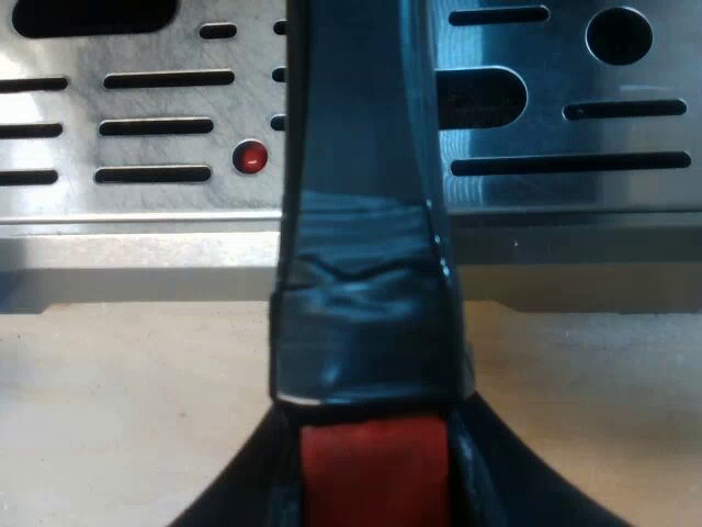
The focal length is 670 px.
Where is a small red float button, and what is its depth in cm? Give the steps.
Position in the image: (250, 156)
Endpoints: (233, 157), (268, 157)
Apparent span = 268 − 233 = 35 px
True span ≈ 1.1 cm
Distance from the camera = focal length × true span / apparent span = 670 × 1.1 / 35 = 21.1 cm
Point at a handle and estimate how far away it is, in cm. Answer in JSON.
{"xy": [362, 220], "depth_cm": 9.0}
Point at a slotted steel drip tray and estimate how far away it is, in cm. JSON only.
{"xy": [570, 110], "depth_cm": 19.6}
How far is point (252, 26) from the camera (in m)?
0.21
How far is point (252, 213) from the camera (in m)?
0.20
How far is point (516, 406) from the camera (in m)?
0.24
